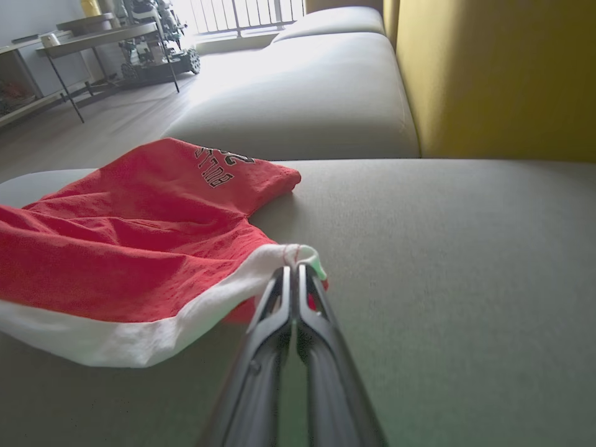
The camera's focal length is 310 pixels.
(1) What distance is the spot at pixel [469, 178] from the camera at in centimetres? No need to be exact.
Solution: about 34 cm
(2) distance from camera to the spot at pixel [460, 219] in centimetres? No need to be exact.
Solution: about 29 cm
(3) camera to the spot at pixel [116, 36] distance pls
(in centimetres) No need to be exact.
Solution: about 192 cm
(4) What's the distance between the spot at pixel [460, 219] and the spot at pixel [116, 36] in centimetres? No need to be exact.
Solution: about 242 cm
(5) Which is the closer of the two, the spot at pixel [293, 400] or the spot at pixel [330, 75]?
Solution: the spot at pixel [293, 400]
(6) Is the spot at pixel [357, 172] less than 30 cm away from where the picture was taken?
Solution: no
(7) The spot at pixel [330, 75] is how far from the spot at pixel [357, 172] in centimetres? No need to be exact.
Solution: about 51 cm
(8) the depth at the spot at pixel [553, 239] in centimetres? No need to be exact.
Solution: about 26 cm
